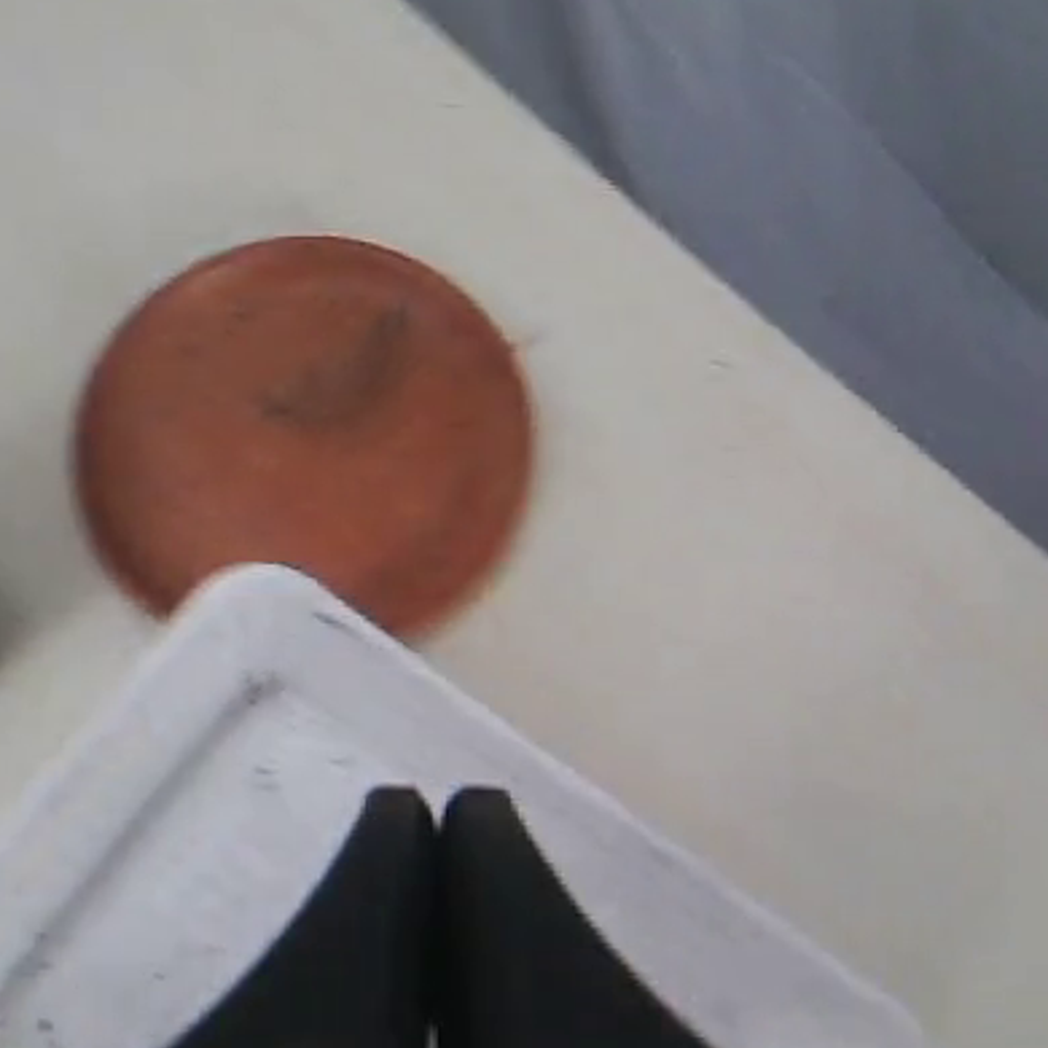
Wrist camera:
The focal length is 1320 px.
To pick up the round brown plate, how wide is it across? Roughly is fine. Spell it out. Fourteen centimetres.
